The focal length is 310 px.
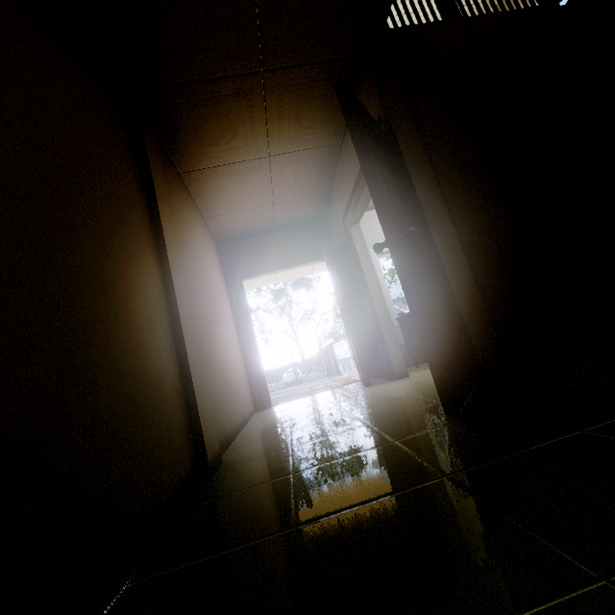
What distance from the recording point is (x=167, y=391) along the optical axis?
1538mm

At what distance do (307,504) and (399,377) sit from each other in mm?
2958

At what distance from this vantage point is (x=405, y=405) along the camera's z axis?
7.34 ft

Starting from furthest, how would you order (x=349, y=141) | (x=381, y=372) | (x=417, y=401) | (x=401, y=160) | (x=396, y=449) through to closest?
(x=381, y=372) > (x=349, y=141) > (x=401, y=160) > (x=417, y=401) > (x=396, y=449)

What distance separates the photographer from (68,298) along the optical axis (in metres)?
0.96

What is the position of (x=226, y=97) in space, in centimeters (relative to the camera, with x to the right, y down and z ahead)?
(-69, -179, 262)

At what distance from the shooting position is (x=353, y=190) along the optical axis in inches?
143

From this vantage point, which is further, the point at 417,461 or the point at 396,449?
the point at 396,449

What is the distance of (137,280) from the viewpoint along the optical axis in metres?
1.52

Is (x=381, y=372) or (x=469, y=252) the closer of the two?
(x=469, y=252)

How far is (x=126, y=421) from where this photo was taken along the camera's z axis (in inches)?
43.4

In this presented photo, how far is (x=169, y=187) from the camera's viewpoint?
271cm

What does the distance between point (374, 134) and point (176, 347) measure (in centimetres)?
204

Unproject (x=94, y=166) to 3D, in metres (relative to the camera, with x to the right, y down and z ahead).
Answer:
(-0.94, -0.62, 1.36)

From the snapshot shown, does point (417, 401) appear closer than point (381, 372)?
Yes

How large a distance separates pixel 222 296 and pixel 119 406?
3.24 m

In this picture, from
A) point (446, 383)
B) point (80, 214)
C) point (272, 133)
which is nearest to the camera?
point (80, 214)

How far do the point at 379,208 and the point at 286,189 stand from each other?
268cm

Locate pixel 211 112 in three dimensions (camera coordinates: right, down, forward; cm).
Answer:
(-85, -172, 272)

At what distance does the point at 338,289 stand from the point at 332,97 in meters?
2.18

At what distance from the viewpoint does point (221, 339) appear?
3350 mm

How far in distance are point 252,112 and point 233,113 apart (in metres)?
0.18

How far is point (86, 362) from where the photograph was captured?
38.0 inches
